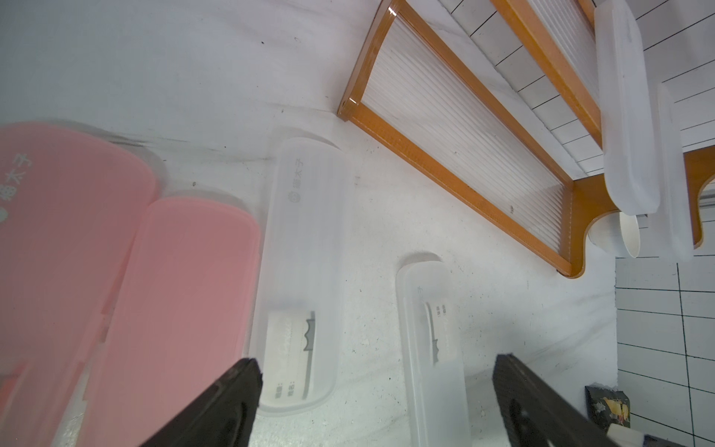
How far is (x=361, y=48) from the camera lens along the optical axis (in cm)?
29.5

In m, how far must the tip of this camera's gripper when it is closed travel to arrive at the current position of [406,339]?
0.200

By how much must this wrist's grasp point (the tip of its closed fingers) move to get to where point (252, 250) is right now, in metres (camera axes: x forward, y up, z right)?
(0.106, 0.031, -0.092)

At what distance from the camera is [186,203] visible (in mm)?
177

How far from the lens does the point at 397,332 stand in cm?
27.3

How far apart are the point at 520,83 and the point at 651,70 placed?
0.190 meters

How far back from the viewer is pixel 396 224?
29.1cm

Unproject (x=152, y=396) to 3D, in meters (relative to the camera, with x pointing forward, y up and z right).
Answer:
(0.159, -0.102, -0.137)

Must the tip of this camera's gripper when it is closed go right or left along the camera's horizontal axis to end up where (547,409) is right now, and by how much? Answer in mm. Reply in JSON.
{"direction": "right", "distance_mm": 51}

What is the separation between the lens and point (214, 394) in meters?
0.071

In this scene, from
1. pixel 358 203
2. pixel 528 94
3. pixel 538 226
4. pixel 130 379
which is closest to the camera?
pixel 130 379

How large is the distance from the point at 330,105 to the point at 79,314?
0.242 meters

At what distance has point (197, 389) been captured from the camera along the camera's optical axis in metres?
0.171

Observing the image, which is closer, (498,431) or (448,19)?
(498,431)

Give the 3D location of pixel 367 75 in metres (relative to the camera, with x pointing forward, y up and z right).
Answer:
(0.255, 0.142, 0.000)

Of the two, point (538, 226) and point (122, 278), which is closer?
point (122, 278)

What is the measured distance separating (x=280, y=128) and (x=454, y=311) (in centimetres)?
28.4

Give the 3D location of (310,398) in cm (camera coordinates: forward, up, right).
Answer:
(21.8, -14.2, -5.0)

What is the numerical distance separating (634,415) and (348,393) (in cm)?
73.3

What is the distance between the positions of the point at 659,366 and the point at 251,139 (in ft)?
2.930

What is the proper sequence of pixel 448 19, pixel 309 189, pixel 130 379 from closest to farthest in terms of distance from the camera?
pixel 130 379, pixel 309 189, pixel 448 19

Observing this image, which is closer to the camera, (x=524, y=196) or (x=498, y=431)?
(x=498, y=431)

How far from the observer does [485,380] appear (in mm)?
339

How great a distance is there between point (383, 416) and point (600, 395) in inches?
20.05

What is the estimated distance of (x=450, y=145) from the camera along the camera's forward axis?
344 millimetres

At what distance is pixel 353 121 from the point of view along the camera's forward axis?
0.260 metres

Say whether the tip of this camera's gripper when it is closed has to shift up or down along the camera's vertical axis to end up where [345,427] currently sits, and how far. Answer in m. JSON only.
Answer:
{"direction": "down", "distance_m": 0.124}
